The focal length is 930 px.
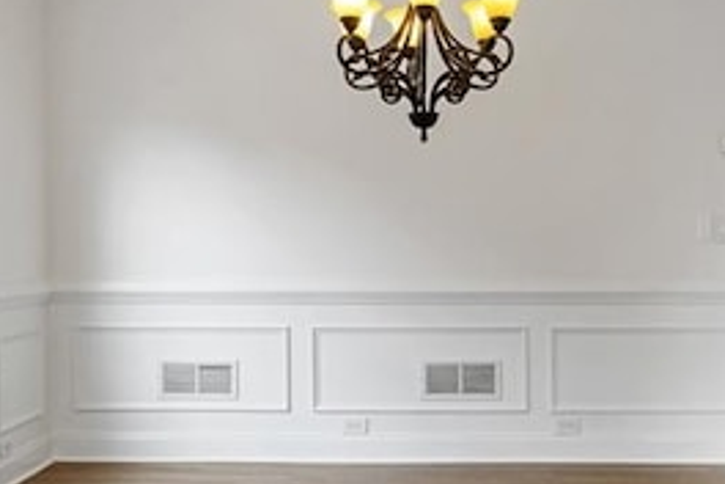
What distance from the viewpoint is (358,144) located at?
5.00 metres

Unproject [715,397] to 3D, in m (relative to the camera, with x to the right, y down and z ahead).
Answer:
(1.90, 0.83, 4.86)

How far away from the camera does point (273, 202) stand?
16.5ft

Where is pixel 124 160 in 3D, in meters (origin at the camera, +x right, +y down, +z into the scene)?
(-1.26, -0.43, 5.09)

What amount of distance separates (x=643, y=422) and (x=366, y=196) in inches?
75.5

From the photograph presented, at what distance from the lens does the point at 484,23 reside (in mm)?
3174

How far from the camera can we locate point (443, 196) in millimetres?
4980

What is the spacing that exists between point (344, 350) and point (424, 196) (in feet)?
3.05

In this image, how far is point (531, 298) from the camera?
4.93 meters

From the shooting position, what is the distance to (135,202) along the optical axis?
5093 millimetres

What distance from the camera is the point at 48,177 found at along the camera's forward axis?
512 cm

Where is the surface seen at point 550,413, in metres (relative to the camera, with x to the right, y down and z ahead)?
(1.02, 0.92, 4.94)

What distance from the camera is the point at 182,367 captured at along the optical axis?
5093 millimetres

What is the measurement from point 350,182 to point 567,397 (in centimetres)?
163

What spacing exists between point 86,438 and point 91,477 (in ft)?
1.34

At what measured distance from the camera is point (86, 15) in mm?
5106

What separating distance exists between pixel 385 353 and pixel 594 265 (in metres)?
1.22

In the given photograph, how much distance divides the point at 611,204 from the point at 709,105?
75cm
